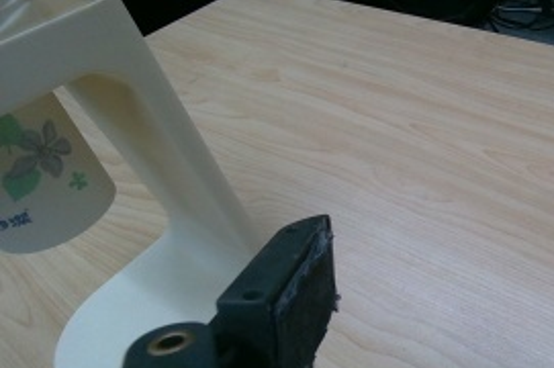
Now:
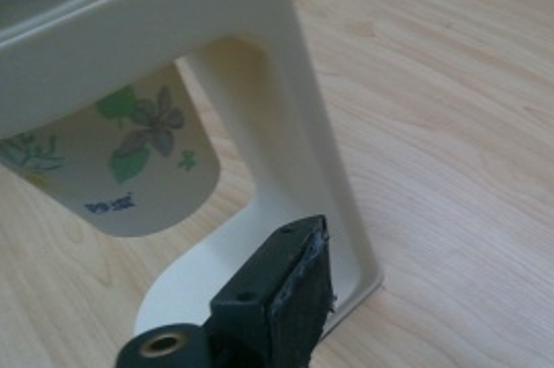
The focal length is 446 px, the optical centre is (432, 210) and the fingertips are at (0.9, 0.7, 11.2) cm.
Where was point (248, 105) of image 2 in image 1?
[131, 135]
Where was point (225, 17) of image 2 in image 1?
[87, 59]
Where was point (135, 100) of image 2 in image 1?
[21, 131]
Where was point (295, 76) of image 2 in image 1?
[160, 102]
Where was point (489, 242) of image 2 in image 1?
[380, 237]
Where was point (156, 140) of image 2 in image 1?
[45, 163]
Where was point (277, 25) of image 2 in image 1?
[135, 62]
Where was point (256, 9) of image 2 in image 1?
[114, 51]
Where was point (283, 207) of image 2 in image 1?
[193, 231]
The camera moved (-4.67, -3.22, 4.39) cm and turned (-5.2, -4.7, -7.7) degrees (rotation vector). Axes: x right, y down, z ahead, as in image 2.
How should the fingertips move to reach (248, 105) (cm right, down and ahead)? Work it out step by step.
Same point in image 1: (131, 135)
Lens distortion: small
Without the rotation = (131, 135) rotated by (5.2, 4.7, 7.7) degrees = (190, 61)
Shift in x = 190 - 248 = -58 px
Pixels from centre = 190 - 432 = -242 px
Depth = (focal length · move right - pixels from centre · move ahead) / shift = (446 · (-4.67) - (-242) · 4.39) / (-58) = (-2082.82 - (-1062.38)) / (-58) = -1020.44 / (-58) = 17.6 cm
Right of the camera = (x - centre x) · depth / focal length = (248 - 432) · 17.6 / 446 = -7.3 cm
Down from the camera = (y - centre y) · depth / focal length = (105 - 210) · 17.6 / 446 = -4.1 cm
From the fingertips = (right, down, depth) - fingertips = (-7.3, -4.1, 17.6) - (0.9, 0.7, 11.2) = (-8.2, -4.8, 6.4) cm
If I closed now, would that point be between the fingertips? no
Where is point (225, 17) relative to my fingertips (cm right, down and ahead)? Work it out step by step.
Same point in image 1: (87, 59)
Lens distortion: small
Without the rotation = (87, 59) rotated by (5.2, 4.7, 7.7) degrees = (155, -20)
Shift in x = 155 - 225 = -70 px
Pixels from centre = 155 - 432 = -277 px
Depth = (focal length · move right - pixels from centre · move ahead) / shift = (446 · (-4.67) - (-277) · 4.39) / (-70) = (-2082.82 - (-1216.03)) / (-70) = -866.79 / (-70) = 12.4 cm
Right of the camera = (x - centre x) · depth / focal length = (225 - 432) · 12.4 / 446 = -5.8 cm
Down from the camera = (y - centre y) · depth / focal length = (17 - 210) · 12.4 / 446 = -5.4 cm
From the fingertips = (right, down, depth) - fingertips = (-5.8, -5.4, 12.4) - (0.9, 0.7, 11.2) = (-6.7, -6.1, 1.2) cm
If I closed now, would that point be between the fingertips? no
